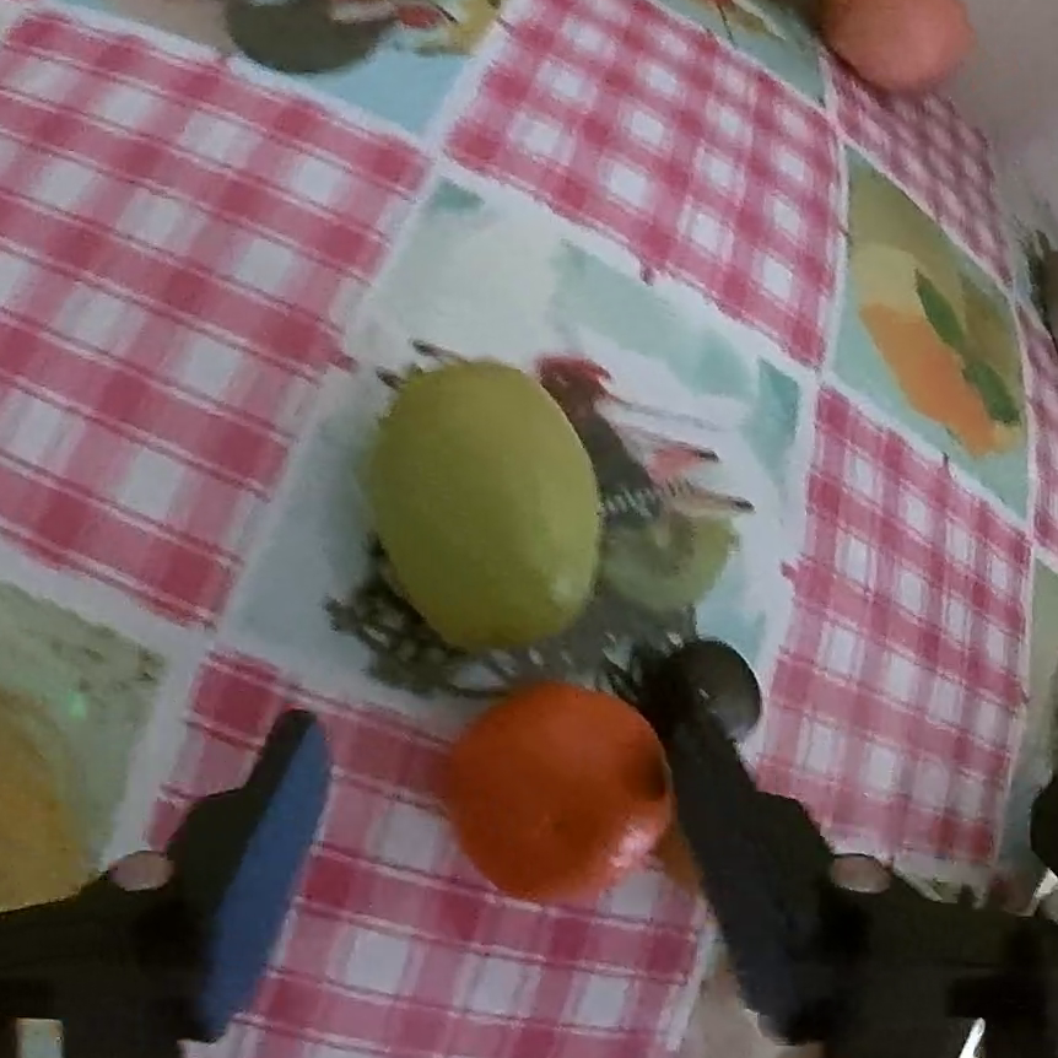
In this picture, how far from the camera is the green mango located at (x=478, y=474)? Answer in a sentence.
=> That's 11.7 cm.
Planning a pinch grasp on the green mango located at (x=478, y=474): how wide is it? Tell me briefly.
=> About 3.7 cm.
